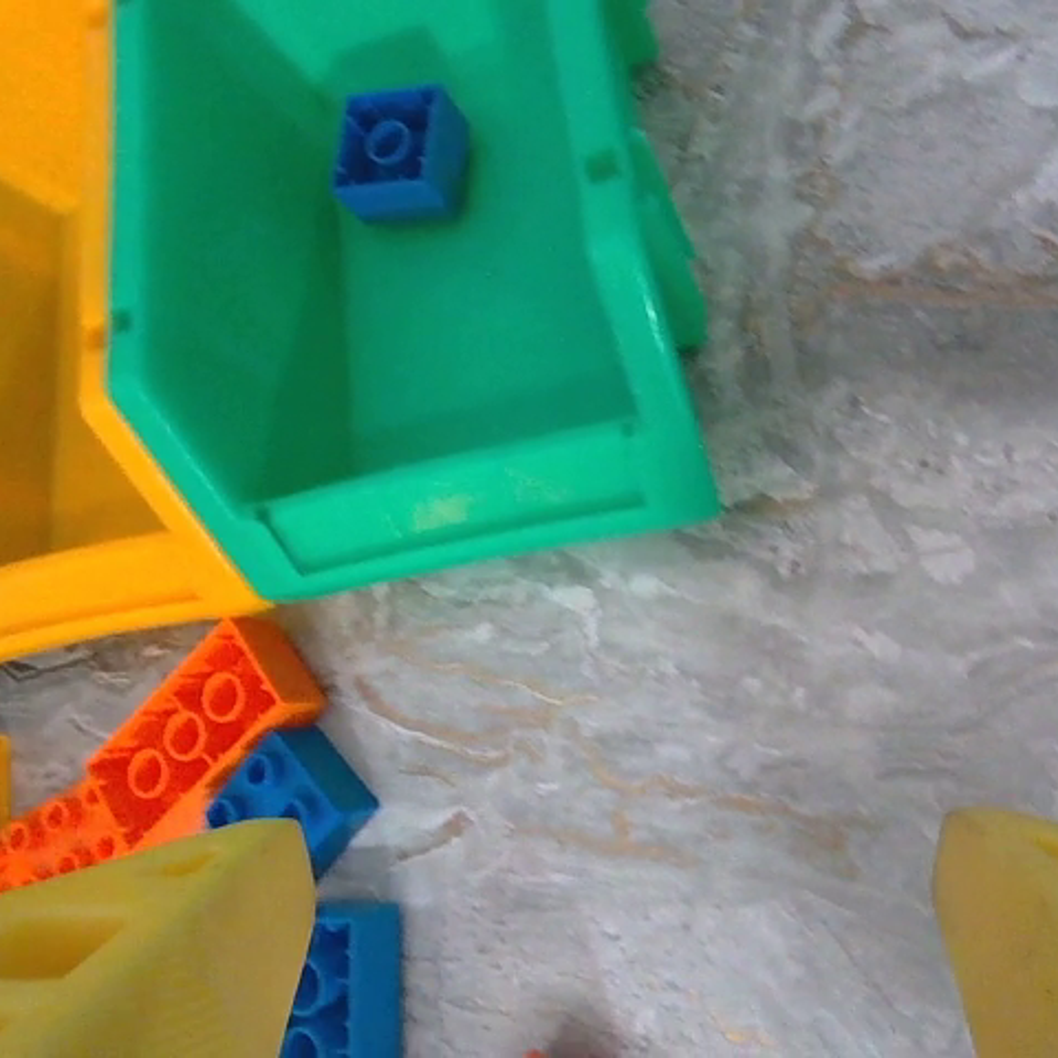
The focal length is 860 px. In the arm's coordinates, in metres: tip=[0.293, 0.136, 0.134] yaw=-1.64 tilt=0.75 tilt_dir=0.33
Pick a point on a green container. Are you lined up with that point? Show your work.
Green container: pixel (459, 497)
Going straight down, the gripper lands at: (798, 790)
Error right in the image ~ -0.065 m
Error up in the image ~ 0.068 m
Image right, in the arm's axes = (cos(yaw), sin(yaw)) = (cos(-1.64), sin(-1.64)) = (-0.069, -0.998)
Image up, in the arm's axes = (-sin(yaw), cos(yaw)) = (0.998, -0.069)
Move = error right * image right + error up * image up = -0.065 * (-0.069, -0.998) + 0.068 * (0.998, -0.069) = (0.072, 0.060) m
Goal = tip + move = (0.293, 0.136) + (0.072, 0.060) = (0.365, 0.196) m
Distance to move = sqrt(0.072**2 + 0.060**2) = 0.094 m
Lined up (within 0.02 m)? 0.094 >= 0.02, so no
